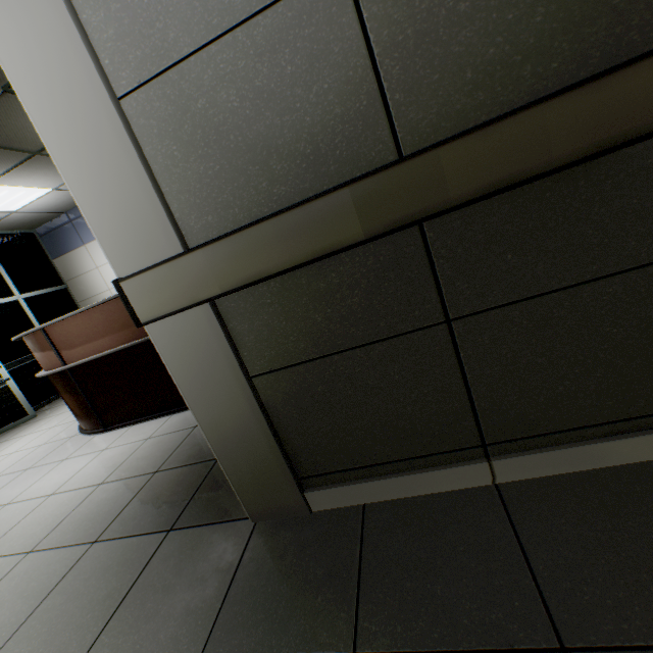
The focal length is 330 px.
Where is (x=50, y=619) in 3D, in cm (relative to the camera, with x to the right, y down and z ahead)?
(-114, 121, 135)

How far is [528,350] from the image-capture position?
3.38ft

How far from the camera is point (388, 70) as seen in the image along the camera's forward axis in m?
0.85

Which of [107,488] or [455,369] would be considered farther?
[107,488]

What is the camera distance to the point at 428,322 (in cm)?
106

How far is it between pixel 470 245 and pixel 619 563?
92cm

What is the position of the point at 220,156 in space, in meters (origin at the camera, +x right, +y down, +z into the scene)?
(-0.32, -0.52, 0.99)

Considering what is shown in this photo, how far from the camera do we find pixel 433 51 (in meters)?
0.83

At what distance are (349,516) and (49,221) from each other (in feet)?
27.8

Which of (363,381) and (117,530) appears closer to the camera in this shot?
(363,381)

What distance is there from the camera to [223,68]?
0.92 metres

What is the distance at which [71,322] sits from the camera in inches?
117

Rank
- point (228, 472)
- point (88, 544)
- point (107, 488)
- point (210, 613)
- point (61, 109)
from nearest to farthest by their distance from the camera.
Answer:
1. point (61, 109)
2. point (210, 613)
3. point (228, 472)
4. point (88, 544)
5. point (107, 488)

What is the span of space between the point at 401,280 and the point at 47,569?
2.24 metres

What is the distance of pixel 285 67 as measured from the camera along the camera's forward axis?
89 centimetres

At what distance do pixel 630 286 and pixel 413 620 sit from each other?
111 centimetres

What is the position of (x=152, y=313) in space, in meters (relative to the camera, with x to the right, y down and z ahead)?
(-0.61, -0.05, 1.15)

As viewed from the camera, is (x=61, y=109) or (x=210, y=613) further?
(x=210, y=613)

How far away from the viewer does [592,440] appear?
1090mm

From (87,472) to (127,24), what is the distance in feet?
9.62

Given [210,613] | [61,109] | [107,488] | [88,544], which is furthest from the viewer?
[107,488]

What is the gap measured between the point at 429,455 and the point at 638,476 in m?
0.63

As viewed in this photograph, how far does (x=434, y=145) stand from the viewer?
0.85m
